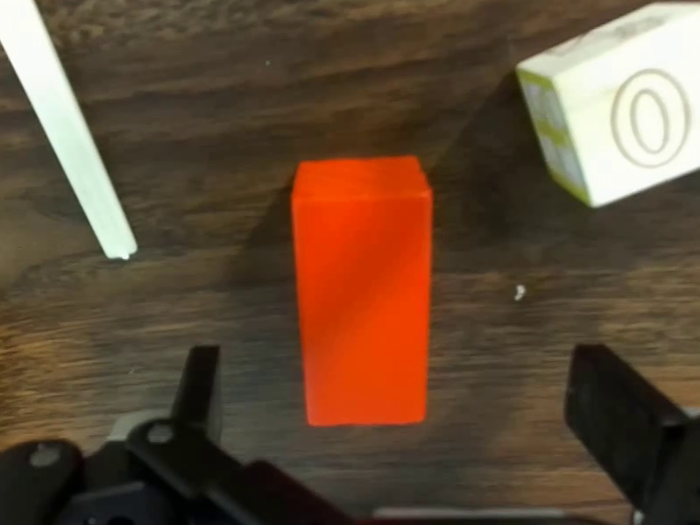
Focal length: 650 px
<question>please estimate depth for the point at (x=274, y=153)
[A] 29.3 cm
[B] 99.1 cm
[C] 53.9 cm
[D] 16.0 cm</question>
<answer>[D] 16.0 cm</answer>
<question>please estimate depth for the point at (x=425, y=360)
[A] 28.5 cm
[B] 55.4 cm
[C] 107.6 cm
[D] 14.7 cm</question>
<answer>[D] 14.7 cm</answer>
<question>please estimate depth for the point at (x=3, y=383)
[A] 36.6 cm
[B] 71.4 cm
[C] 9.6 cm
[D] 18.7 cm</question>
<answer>[D] 18.7 cm</answer>
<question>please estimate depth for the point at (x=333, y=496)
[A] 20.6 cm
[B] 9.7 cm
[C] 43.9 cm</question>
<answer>[A] 20.6 cm</answer>
